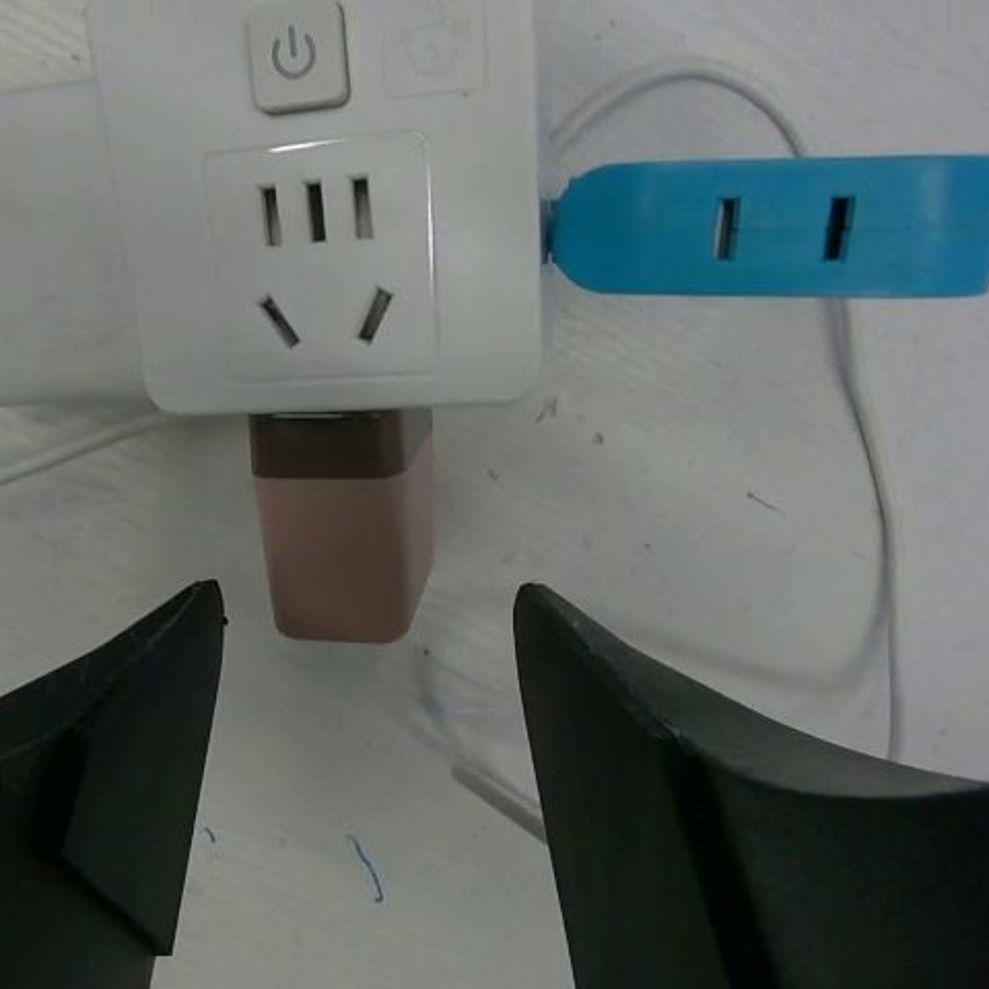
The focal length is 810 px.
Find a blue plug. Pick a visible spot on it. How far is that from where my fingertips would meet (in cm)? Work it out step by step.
Where the fingertips would meet: pixel (367, 605), depth ≈ 14.9 cm
Blue plug: pixel (891, 227), depth ≈ 9.5 cm
Ahead = object depth − fingertip depth = 9.5 − 14.9 = -5.4 cm
Right of the fingertips ≈ 6.2 cm
Down from the fingertips ≈ -5.1 cm
Straight-line distance = √(ahead² + right² + down²) = √((-5.4)² + 6.2² + (-5.1)²) = 9.7 cm
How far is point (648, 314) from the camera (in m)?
0.19
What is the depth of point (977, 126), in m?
0.19
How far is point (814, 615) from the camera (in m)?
0.22
